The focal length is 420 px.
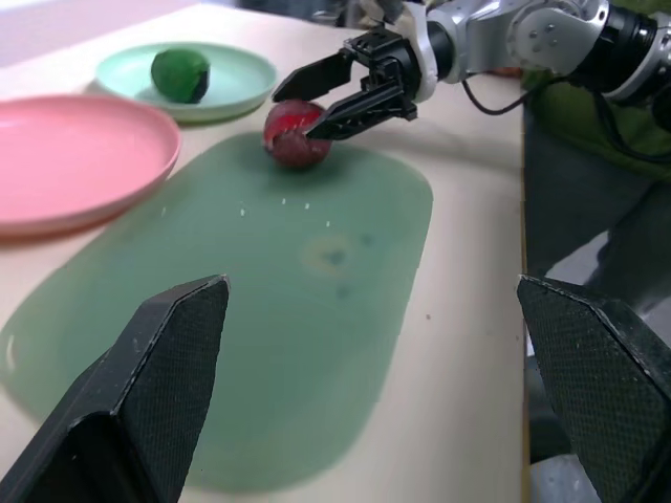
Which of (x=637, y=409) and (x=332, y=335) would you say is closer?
(x=637, y=409)

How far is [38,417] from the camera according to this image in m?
0.186

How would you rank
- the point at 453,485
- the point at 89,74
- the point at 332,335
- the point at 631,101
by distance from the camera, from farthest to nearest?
1. the point at 89,74
2. the point at 631,101
3. the point at 332,335
4. the point at 453,485

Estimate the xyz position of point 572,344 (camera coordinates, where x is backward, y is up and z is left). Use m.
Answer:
(-0.078, -0.017, -0.045)

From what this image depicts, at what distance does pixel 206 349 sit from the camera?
0.085 metres

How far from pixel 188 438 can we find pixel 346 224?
0.805ft

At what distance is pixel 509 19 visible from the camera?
12.44 inches

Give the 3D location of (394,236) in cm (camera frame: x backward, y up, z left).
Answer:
(-30.7, 1.3, -4.4)

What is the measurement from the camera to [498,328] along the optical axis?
25.3 cm

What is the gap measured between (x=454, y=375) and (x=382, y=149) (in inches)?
9.70

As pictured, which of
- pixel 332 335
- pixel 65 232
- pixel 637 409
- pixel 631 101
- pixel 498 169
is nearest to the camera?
pixel 637 409

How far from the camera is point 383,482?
181 mm

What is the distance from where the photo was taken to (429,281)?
27.7 centimetres

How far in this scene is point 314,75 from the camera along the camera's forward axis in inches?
13.94

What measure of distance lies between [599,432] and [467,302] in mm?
200

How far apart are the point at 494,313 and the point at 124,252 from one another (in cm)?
24.1

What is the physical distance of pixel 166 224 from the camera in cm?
29.2

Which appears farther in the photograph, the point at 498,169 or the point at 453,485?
the point at 498,169

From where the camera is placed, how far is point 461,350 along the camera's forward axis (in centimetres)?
23.8

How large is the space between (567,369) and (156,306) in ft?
0.257

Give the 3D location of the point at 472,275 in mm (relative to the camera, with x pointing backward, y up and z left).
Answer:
(-286, -15, -95)

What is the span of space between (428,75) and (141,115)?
0.257 m

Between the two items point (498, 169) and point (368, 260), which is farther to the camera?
point (498, 169)
